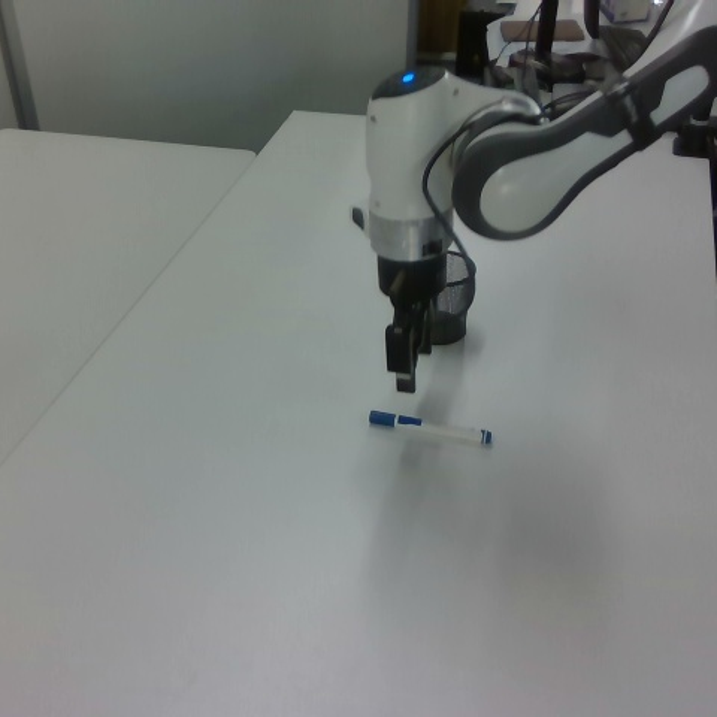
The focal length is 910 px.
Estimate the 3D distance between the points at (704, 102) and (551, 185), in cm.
13.9
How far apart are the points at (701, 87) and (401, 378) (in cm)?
41.6
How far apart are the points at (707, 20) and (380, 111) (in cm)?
28.1
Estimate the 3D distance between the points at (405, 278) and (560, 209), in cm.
19.0
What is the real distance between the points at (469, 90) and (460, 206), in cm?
12.2
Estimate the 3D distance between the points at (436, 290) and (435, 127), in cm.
18.6
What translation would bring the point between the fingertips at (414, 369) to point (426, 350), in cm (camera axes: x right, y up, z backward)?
1.9, 2.3, -2.5
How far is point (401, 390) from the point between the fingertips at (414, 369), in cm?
5.1
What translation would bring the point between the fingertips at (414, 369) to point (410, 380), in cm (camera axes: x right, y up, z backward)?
-1.5, -1.1, 4.9
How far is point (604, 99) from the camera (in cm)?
77.1
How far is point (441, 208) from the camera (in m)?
0.916
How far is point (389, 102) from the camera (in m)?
0.860
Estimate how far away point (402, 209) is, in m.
0.912
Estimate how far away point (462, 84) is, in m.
0.871
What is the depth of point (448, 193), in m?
0.920
